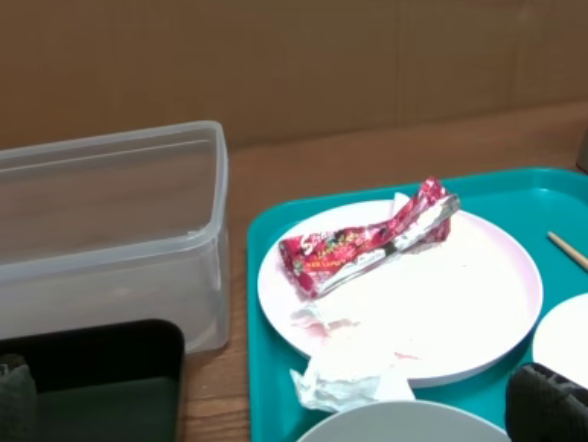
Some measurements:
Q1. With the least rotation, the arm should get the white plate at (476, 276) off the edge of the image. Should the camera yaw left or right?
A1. left

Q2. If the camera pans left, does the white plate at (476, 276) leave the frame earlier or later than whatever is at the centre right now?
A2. earlier

